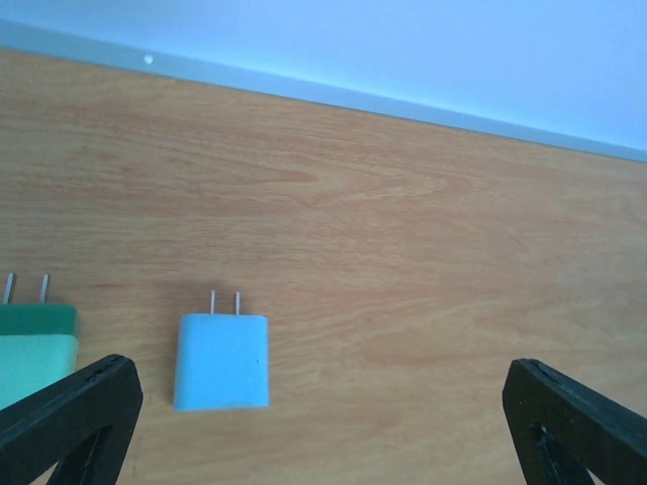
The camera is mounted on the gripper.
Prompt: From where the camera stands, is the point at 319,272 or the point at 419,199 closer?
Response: the point at 319,272

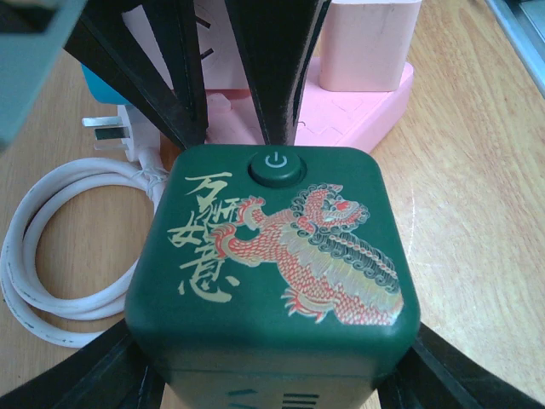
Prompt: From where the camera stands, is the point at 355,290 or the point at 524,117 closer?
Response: the point at 355,290

